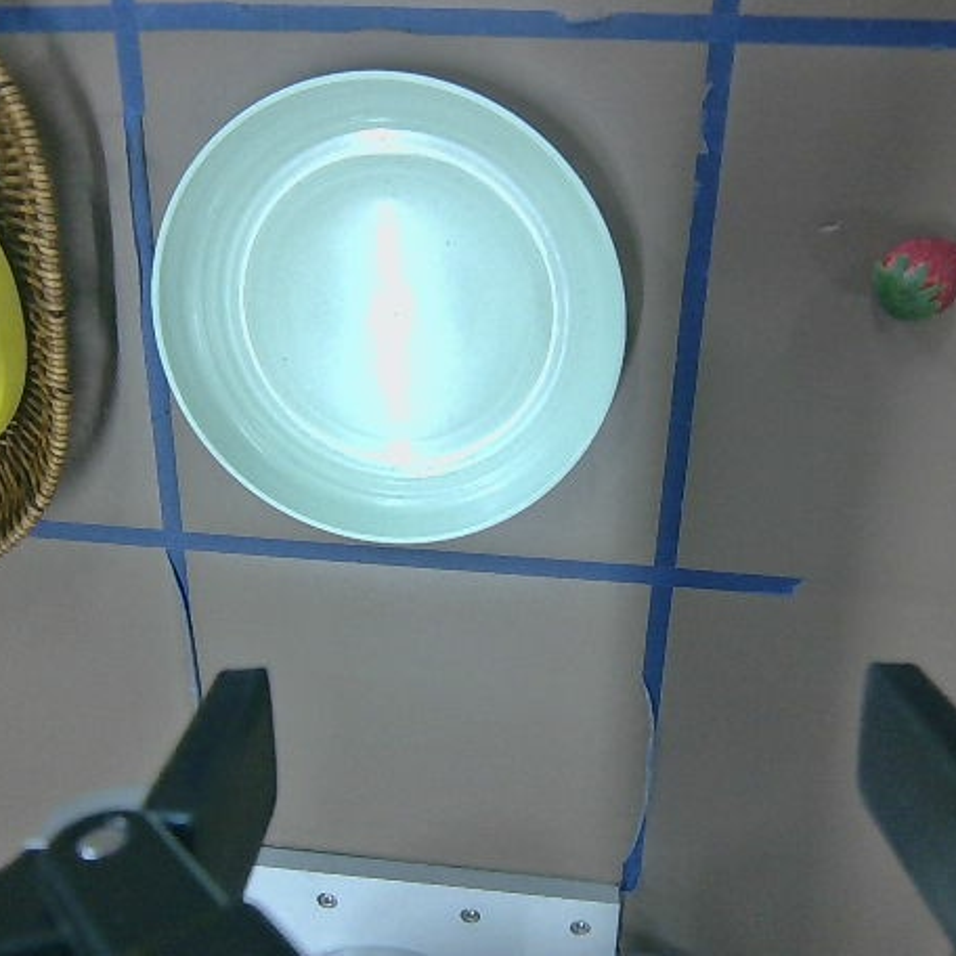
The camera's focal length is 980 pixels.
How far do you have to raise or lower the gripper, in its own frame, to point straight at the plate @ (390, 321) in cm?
Up by 3.8 centimetres.

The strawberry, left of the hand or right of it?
Right.

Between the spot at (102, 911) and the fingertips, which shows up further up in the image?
The fingertips.

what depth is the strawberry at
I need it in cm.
About 37.0 centimetres.

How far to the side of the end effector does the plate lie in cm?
Left by 6.2 centimetres.

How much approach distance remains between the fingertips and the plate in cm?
About 27.4 centimetres.

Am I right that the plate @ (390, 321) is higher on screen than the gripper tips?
Yes.

